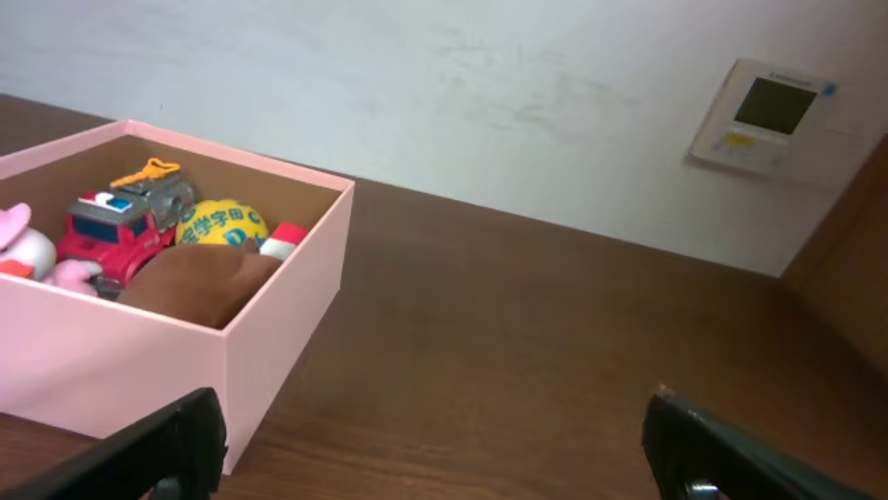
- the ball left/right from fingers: 6.3 inches to the left
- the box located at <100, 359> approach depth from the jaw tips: 3.6 inches
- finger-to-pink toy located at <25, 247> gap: 10.3 inches
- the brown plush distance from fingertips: 8.2 inches
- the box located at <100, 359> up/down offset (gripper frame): 2.3 inches down
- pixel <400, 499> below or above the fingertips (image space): Below
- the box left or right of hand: Left
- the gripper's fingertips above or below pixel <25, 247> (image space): Below
